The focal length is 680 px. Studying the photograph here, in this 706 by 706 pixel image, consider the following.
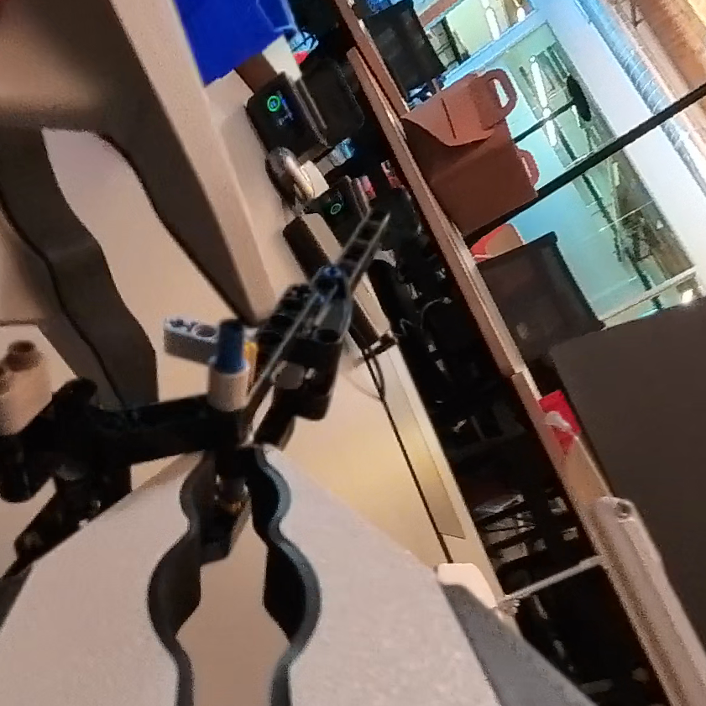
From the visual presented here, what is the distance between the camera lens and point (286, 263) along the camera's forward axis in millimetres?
602

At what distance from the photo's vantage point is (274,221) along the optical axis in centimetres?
62.9

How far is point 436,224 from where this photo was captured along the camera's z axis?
7.036 feet

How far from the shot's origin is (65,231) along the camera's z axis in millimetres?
164

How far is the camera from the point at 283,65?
91.0 cm

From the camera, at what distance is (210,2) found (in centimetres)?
42.4

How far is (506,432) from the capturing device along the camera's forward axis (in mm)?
2121
